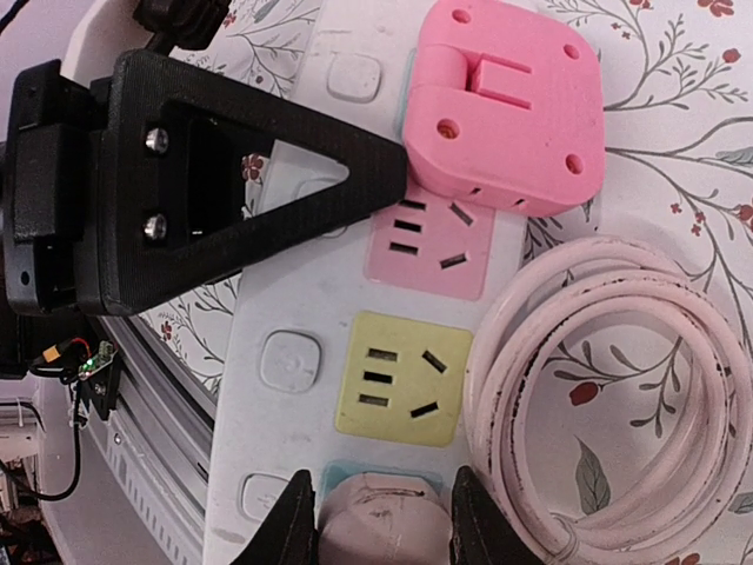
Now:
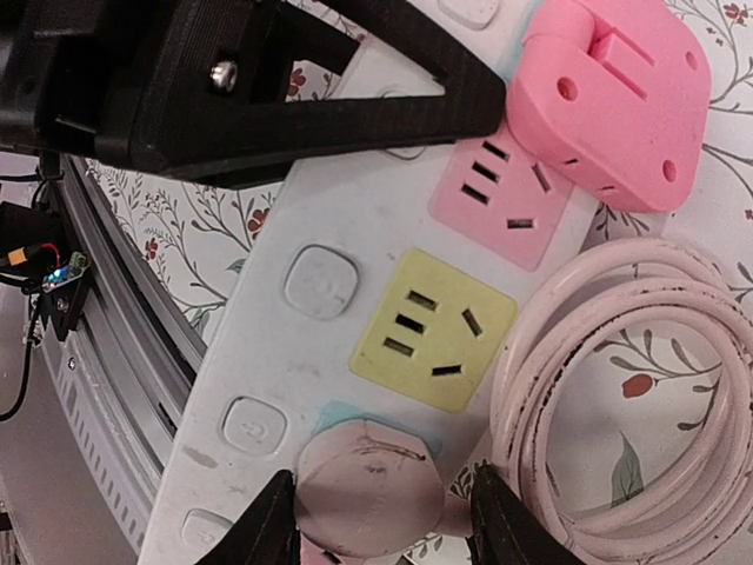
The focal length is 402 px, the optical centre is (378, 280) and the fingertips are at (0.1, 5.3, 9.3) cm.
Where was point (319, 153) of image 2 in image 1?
[256, 261]
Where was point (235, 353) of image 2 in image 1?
[235, 438]
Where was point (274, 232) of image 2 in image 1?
[241, 328]
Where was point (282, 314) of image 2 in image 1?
[265, 396]
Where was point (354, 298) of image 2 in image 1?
[321, 367]
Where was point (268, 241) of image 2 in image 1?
[238, 337]
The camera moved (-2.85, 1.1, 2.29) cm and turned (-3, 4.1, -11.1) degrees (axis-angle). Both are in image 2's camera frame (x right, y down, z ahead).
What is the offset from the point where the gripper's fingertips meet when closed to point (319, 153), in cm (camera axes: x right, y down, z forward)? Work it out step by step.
In image 1: (256, 261)
Lens distortion: small
Corrected for the turn = (256, 261) rotated by (3, -4.1, 11.1) degrees = (231, 213)
Shift in x = 231 - 319 = -88 px
Pixels from centre = 231 - 378 = -147 px
Depth = (focal length * move right - pixels from centre * move ahead) / shift = (402 * (-2.85) - (-147) * 2.29) / (-88) = (-1145.7 - (-336.63)) / (-88) = -809.07 / (-88) = 9.2 cm
Right of the camera = (x - centre x) * depth / focal length = (319 - 378) * 9.2 / 402 = -1.4 cm
Down from the camera = (y - centre y) * depth / focal length = (153 - 280) * 9.2 / 402 = -2.9 cm
From the fingertips = (right, down, depth) - fingertips = (-1.4, -2.9, 9.2) - (0.1, 5.3, 9.3) = (-1.5, -8.2, -0.1) cm
Is that point where the fingertips would close? no
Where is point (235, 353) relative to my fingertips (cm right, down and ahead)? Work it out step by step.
In image 1: (235, 438)
Lens distortion: too large to triangulate
Depth: about 9.0 cm
Right of the camera: about -3.4 cm
Down from the camera: about 1.7 cm
From the fingertips = (right, down, depth) - fingertips = (-3.4, 1.7, 9.0) - (0.1, 5.3, 9.3) = (-3.5, -3.6, -0.3) cm
Is that point where the fingertips would close? no
